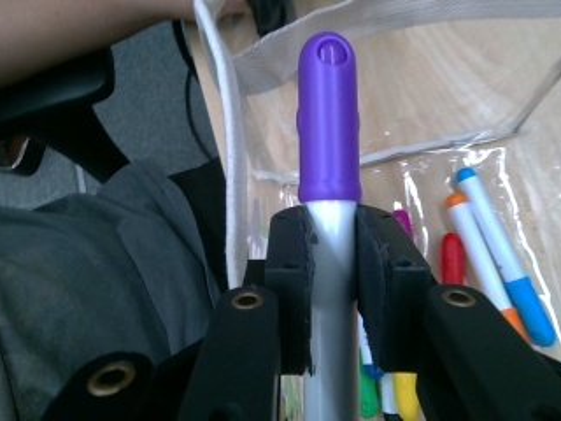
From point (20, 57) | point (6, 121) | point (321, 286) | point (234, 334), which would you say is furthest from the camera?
point (6, 121)

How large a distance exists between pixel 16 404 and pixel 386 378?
0.240 m

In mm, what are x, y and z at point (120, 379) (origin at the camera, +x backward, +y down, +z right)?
(-59, 26, -24)

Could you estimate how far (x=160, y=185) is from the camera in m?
0.411

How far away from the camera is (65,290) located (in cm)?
30.5

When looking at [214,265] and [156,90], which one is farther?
[156,90]

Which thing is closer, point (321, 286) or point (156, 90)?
point (321, 286)

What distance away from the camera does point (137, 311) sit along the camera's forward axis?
320mm

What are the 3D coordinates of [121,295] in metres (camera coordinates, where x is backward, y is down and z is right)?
(-0.322, 0.071, -0.131)

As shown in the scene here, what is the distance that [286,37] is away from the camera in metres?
0.160

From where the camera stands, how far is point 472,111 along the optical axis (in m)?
0.306

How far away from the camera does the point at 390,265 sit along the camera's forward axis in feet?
0.248

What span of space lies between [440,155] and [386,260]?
0.254 m

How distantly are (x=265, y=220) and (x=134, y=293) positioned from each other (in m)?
0.128

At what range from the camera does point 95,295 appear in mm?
313

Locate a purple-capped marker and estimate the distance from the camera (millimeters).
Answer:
[330, 113], 113 millimeters

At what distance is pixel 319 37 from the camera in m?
0.118

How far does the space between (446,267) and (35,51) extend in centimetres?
40.5
